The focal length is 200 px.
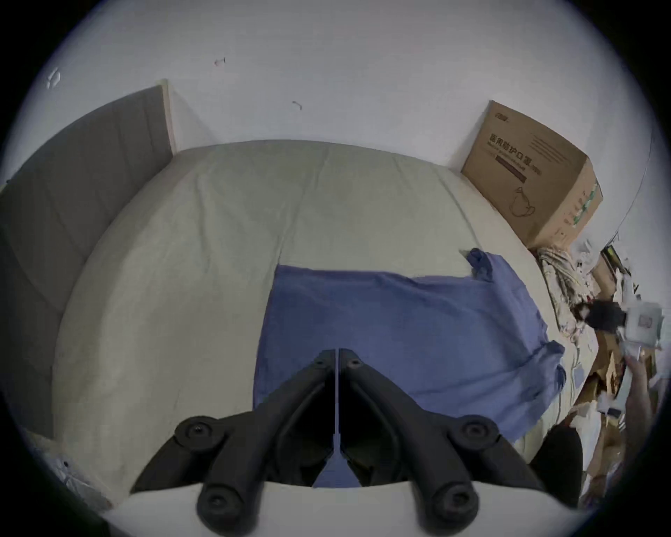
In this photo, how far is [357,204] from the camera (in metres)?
0.463

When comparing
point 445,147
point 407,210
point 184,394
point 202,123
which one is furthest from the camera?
point 445,147

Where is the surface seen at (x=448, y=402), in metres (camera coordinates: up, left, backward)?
(-0.188, -0.159, -0.211)

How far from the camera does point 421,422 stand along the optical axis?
4.8 cm

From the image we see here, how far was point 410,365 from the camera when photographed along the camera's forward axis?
0.804ft

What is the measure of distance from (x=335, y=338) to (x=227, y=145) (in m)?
0.863

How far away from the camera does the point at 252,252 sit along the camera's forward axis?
325mm

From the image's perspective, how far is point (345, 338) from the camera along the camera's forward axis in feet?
0.846

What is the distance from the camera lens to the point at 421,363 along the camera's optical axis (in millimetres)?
248

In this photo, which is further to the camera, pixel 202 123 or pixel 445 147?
pixel 445 147

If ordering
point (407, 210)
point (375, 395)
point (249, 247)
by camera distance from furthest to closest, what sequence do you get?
1. point (407, 210)
2. point (249, 247)
3. point (375, 395)

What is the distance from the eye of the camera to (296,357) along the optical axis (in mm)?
233

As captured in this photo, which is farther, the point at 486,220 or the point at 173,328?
the point at 486,220

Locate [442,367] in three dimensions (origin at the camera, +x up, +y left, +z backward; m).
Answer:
(-0.147, -0.160, -0.246)

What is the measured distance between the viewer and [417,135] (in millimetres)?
764

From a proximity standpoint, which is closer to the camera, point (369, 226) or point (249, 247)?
point (249, 247)

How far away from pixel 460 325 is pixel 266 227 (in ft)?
1.334

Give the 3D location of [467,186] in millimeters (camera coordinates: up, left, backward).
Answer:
(402, -632, -768)

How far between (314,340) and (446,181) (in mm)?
847

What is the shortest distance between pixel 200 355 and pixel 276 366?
0.348ft

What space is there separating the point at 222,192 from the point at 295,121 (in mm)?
508

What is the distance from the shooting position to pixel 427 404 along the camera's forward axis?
0.684 feet
